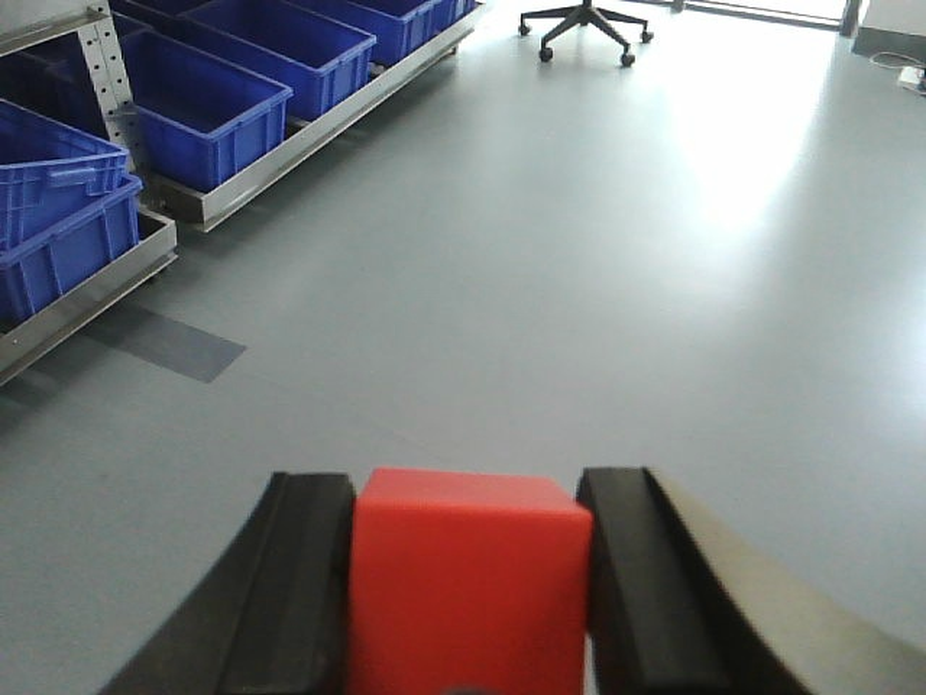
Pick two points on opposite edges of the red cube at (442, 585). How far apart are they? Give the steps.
Physical size ≈ 3.4 cm
Edges: (351, 580), (586, 593)
Apparent size = √((586 - 351)² + (593 - 580)²) = 235 px
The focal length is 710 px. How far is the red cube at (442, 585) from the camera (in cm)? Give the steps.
Distance from the camera = focal length · physical size / apparent size = 710 · 3.4 / 235 = 10.3 cm
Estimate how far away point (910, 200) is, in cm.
227.6
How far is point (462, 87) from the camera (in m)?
2.93
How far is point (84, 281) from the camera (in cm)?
144.9
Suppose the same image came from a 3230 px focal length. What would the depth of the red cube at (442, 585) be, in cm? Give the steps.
Distance from the camera = focal length · physical size / apparent size = 3230 · 3.4 / 235 = 46.7 cm
